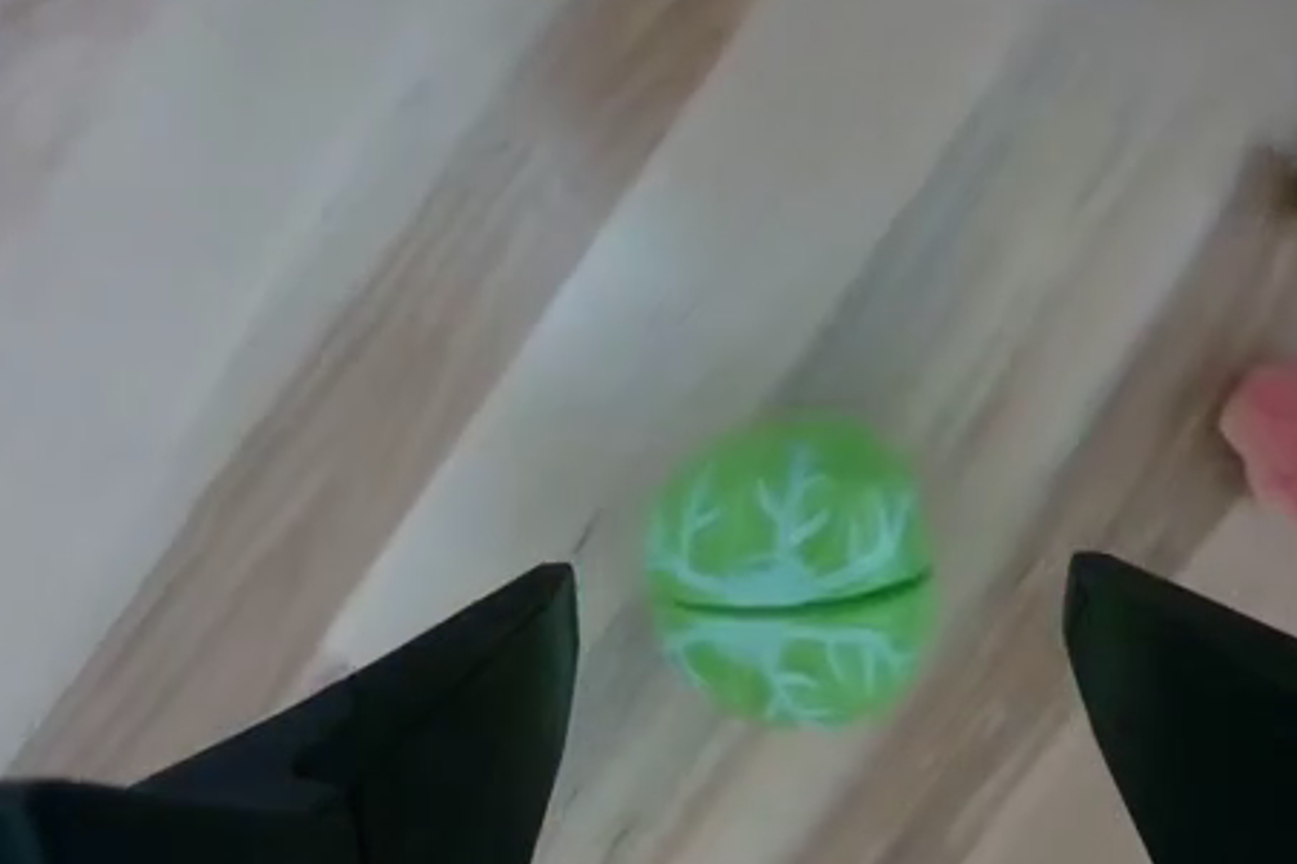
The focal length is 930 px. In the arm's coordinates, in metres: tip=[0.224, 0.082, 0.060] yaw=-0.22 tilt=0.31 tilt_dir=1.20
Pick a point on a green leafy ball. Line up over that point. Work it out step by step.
Green leafy ball: pixel (787, 609)
Going straight down, the gripper lands at: (787, 551)
Offset right in the image ≈ 0.000 m
Offset up in the image ≈ -0.009 m
Image right, in the arm's axes = (cos(yaw), sin(yaw)) = (cos(-0.22), sin(-0.22)) = (0.976, -0.218)
Image up, in the arm's axes = (-sin(yaw), cos(yaw)) = (0.218, 0.976)
Move = offset right × image right + offset up × image up = 0.000 × (0.976, -0.218) + (-0.009) × (0.218, 0.976) = (-0.002, -0.009) m
Target = tip + move = (0.224, 0.082) + (-0.002, -0.009) = (0.222, 0.073) m
Length of the move = √((-0.002)² + (-0.009)²) = 0.009 m
Already lined up (within 0.02 m)? 0.009 < 0.02, so yes
